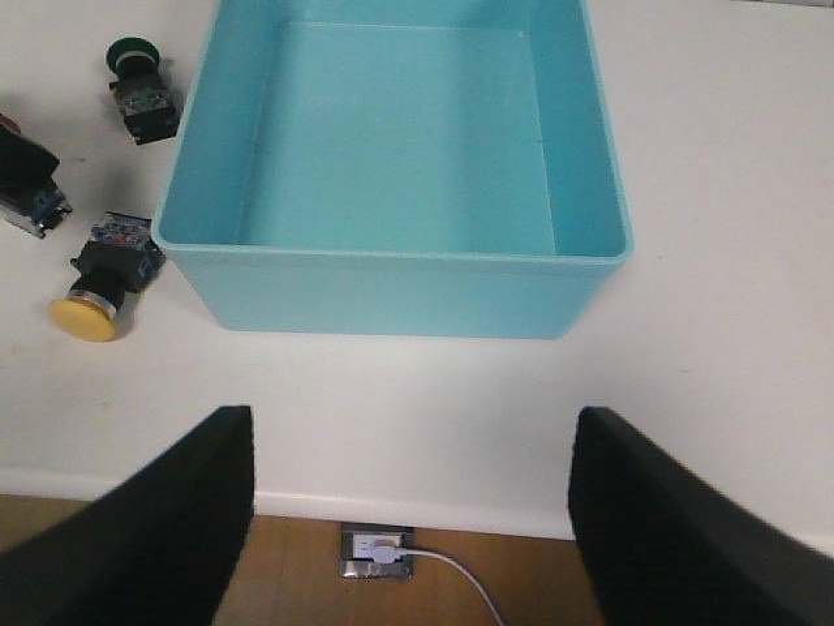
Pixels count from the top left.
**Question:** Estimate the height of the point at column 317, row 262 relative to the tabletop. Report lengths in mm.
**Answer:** 94 mm

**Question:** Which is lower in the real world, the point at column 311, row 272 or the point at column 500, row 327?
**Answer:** the point at column 500, row 327

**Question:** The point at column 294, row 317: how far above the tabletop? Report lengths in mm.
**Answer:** 26 mm

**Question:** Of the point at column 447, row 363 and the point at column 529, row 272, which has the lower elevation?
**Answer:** the point at column 447, row 363

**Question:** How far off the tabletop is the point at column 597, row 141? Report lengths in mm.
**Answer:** 92 mm

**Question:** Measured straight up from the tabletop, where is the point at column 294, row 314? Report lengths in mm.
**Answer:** 30 mm

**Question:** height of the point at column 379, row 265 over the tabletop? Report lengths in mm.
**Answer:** 93 mm

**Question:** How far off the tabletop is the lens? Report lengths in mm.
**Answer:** 364 mm

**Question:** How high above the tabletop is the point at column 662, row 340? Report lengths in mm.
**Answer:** 0 mm

